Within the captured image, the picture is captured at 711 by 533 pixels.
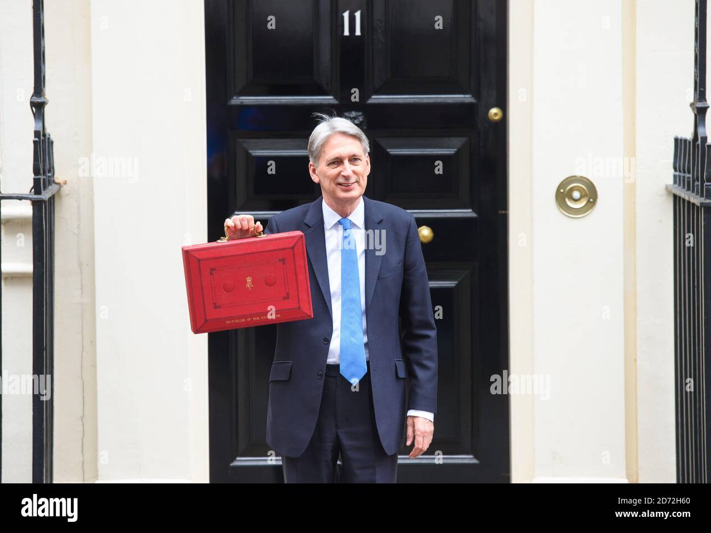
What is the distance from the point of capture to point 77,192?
4469mm

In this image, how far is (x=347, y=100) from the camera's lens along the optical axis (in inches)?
182

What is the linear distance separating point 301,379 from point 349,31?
6.53 feet

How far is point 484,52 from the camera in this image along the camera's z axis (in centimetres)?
456

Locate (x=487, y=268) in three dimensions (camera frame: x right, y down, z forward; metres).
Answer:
(0.65, 0.01, 4.62)

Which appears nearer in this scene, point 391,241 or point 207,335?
point 391,241

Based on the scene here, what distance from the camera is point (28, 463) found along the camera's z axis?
450 centimetres

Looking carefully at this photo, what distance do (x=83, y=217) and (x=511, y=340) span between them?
7.09 feet

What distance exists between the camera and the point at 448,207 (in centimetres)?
464

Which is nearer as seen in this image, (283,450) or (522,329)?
(283,450)

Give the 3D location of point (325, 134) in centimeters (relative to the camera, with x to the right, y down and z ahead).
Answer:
(-11, -47, 333)

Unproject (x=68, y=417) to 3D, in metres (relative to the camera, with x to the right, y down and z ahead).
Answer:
(-1.39, 0.73, 4.50)

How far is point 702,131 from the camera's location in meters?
3.79

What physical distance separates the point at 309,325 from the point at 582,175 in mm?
1761

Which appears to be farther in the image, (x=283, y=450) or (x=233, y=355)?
(x=233, y=355)

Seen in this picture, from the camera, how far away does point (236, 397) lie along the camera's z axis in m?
4.62

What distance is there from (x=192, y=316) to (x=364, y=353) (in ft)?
2.08

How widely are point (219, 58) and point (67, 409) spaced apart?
73.1 inches

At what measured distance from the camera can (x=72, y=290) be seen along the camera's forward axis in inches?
177

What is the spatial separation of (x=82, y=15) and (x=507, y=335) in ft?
8.46

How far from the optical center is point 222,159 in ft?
15.0
